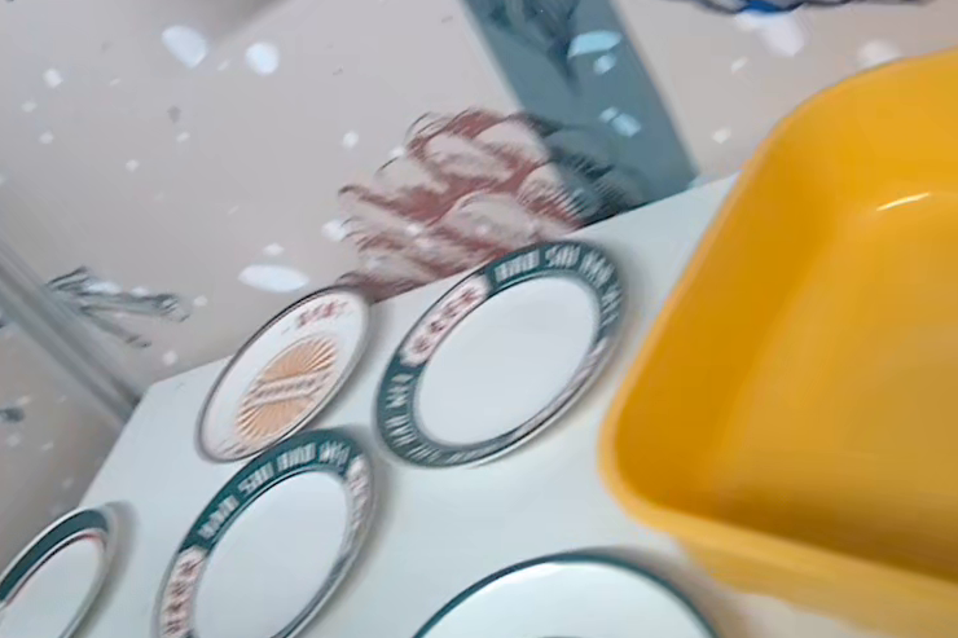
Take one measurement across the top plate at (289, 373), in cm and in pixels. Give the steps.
True span ≈ 17.6 cm
Opposite edges: (204, 455), (363, 297)
Span in the image = √((363 - 204)² + (455 - 297)²) = 224 px
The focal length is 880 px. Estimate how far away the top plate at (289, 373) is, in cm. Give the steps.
Distance = focal length × true span / span in the image = 880 × 17.6 / 224 = 69.1 cm
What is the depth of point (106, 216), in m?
0.791
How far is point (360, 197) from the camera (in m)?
0.684
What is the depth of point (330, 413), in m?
0.649
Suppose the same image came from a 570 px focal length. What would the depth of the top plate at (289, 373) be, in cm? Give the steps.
Distance = focal length × true span / span in the image = 570 × 17.6 / 224 = 44.8 cm
